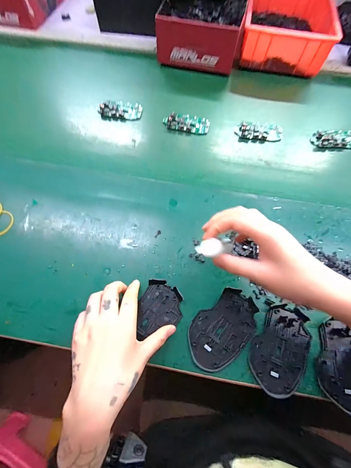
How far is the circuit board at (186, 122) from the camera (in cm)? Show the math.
Endpoints: (162, 119), (209, 128)
Actual size ≈ 10.2 cm
Apparent size = √((209 - 162)² + (128 - 119)²) = 48 px
Focal length ≈ 230 px
Distance = focal length · actual size / apparent size = 230 · 10.2 / 48 = 48.9 cm
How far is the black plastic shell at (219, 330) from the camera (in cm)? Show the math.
Endpoints: (251, 298), (197, 367)
Actual size ≈ 12.5 cm
Apparent size = √((251 - 197)² + (367 - 298)²) = 88 px
Distance = focal length · actual size / apparent size = 230 · 12.5 / 88 = 32.7 cm
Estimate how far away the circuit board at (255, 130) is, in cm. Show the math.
Endpoints: (234, 131), (282, 136)
Actual size ≈ 10.3 cm
Apparent size = √((282 - 234)² + (136 - 131)²) = 48 px
Distance = focal length · actual size / apparent size = 230 · 10.3 / 48 = 49.4 cm
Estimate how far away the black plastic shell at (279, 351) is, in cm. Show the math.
Endpoints: (281, 304), (280, 399)
Actual size ≈ 13.3 cm
Apparent size = √((281 - 280)² + (399 - 304)²) = 95 px
Distance = focal length · actual size / apparent size = 230 · 13.3 / 95 = 32.2 cm
